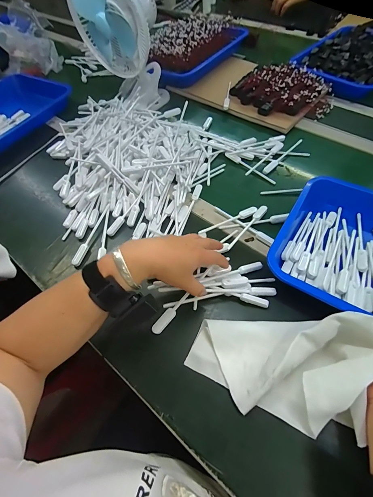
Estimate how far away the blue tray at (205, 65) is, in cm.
84.8
